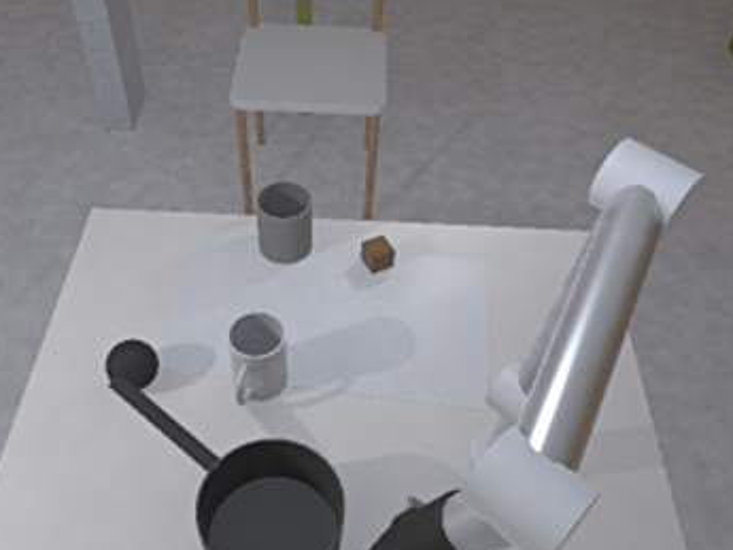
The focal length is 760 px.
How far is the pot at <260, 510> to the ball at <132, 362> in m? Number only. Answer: 0.260
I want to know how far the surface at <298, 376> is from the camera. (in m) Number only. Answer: 1.079
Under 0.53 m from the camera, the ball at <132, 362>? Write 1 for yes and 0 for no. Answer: 0
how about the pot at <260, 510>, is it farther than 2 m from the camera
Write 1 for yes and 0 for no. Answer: 0
